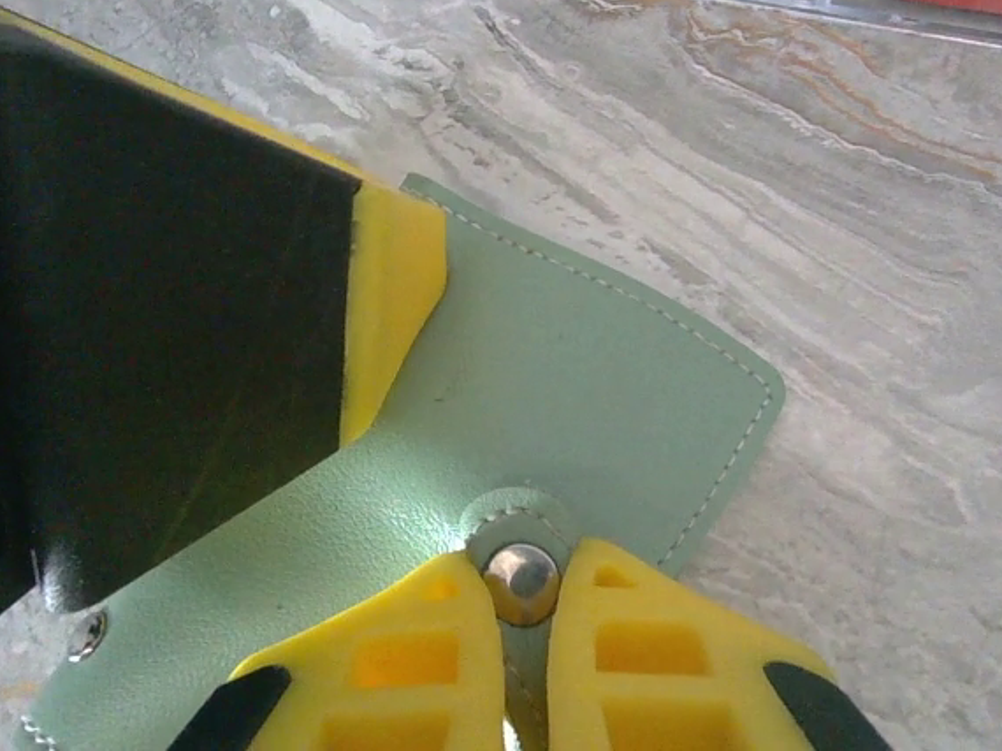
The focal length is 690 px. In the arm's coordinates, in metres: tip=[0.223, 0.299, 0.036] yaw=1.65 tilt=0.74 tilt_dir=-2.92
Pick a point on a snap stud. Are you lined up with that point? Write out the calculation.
Snap stud: pixel (521, 570)
Spot straight below the gripper: (542, 580)
Error right in the image ≈ 0.000 m
Error up in the image ≈ 0.003 m
Image right, in the arm's axes = (cos(yaw), sin(yaw)) = (cos(1.65), sin(1.65)) = (-0.079, 0.997)
Image up, in the arm's axes = (-sin(yaw), cos(yaw)) = (-0.997, -0.079)
Move = error right * image right + error up * image up = 0.000 * (-0.079, 0.997) + 0.003 * (-0.997, -0.079) = (-0.003, 0.000) m
New position = tip + move = (0.223, 0.299) + (-0.003, 0.000) = (0.220, 0.299) m
Distance to move = sqrt((-0.003)^2 + 0.000^2) = 0.003 m
Lined up (within 0.02 m)? 0.003 < 0.02, so yes
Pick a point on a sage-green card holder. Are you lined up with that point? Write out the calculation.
Sage-green card holder: pixel (631, 373)
Spot straight below the gripper: (542, 580)
Error right in the image ≈ 0.016 m
Error up in the image ≈ 0.034 m
Image right, in the arm's axes = (cos(yaw), sin(yaw)) = (cos(1.65), sin(1.65)) = (-0.079, 0.997)
Image up, in the arm's axes = (-sin(yaw), cos(yaw)) = (-0.997, -0.079)
Move = error right * image right + error up * image up = 0.016 * (-0.079, 0.997) + 0.034 * (-0.997, -0.079) = (-0.035, 0.013) m
New position = tip + move = (0.223, 0.299) + (-0.035, 0.013) = (0.188, 0.312) m
Distance to move = sqrt((-0.035)^2 + 0.013^2) = 0.037 m
Lined up (within 0.02 m)? 0.037 >= 0.02, so no
